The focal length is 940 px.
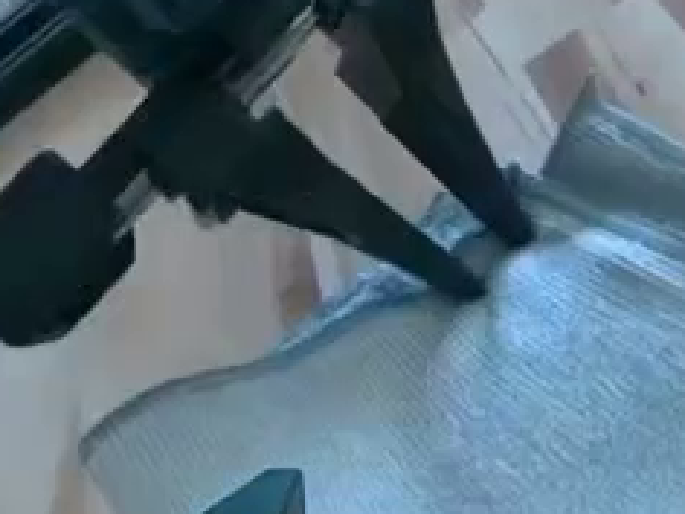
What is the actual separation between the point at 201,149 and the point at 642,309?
4.17 inches

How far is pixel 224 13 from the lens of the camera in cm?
20.5

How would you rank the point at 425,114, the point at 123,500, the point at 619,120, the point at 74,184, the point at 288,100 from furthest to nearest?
the point at 288,100 > the point at 123,500 > the point at 619,120 > the point at 425,114 > the point at 74,184

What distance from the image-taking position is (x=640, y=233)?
231 millimetres

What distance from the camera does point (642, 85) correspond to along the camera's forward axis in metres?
0.27

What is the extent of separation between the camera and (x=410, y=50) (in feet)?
0.73

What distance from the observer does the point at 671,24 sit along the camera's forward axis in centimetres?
27.7

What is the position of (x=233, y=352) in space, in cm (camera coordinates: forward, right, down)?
(30.8, -3.4, 3.1)

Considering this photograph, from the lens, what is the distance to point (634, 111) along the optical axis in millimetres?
265

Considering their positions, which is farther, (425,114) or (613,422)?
(425,114)

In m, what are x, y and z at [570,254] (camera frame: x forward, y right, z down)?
(0.238, 0.058, -0.001)

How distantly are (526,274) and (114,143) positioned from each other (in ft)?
0.34

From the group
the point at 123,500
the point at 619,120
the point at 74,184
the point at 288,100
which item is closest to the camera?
the point at 74,184

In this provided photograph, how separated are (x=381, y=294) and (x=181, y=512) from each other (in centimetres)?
8.5

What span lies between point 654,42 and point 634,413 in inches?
4.92

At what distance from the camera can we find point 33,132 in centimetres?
51.1

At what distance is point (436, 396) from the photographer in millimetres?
237

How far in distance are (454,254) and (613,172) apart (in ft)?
0.15

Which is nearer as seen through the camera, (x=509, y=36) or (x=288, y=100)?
(x=509, y=36)

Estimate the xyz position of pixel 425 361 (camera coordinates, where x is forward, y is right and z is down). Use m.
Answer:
(0.246, 0.022, 0.028)

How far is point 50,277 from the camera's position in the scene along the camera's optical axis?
0.20m

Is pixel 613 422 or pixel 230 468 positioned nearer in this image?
pixel 613 422

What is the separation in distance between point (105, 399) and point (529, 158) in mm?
168
